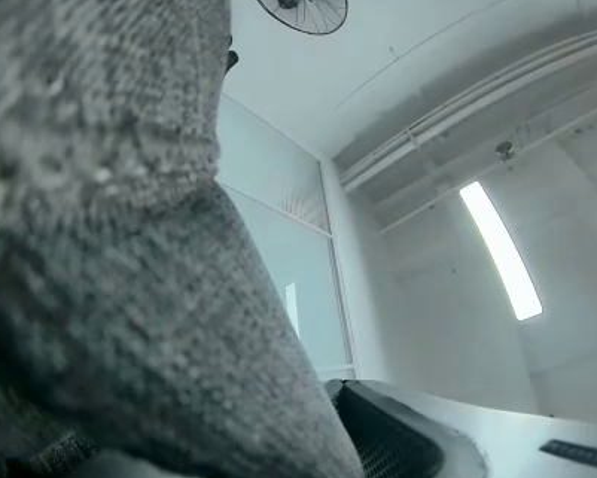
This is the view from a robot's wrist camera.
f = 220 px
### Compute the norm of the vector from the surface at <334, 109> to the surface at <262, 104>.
around 73 cm

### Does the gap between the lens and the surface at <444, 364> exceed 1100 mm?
yes

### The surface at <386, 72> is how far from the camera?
around 189 cm

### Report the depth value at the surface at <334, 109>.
around 222 cm

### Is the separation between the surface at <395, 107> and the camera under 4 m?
yes

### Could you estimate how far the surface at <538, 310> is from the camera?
around 88 cm

